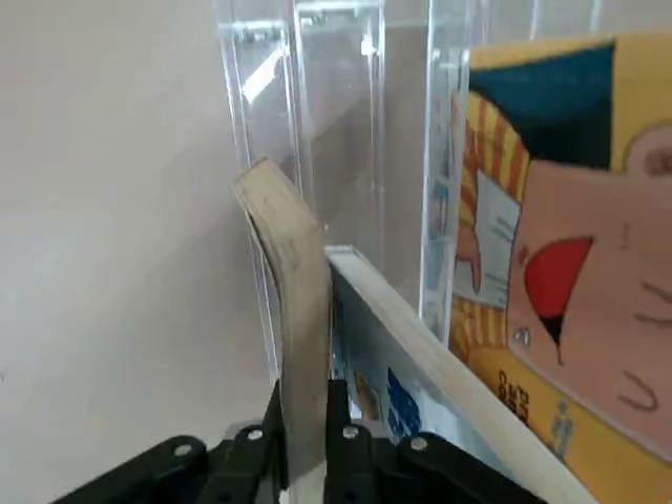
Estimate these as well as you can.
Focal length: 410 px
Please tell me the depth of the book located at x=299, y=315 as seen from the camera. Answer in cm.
About 12.5 cm.

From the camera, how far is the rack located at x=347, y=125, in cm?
About 31.8 cm.

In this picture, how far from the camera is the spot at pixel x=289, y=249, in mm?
About 125 mm.

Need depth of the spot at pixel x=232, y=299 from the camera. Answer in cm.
About 37.3 cm.

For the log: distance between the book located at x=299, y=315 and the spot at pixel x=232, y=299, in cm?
About 26.2 cm.

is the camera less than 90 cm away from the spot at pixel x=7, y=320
Yes.

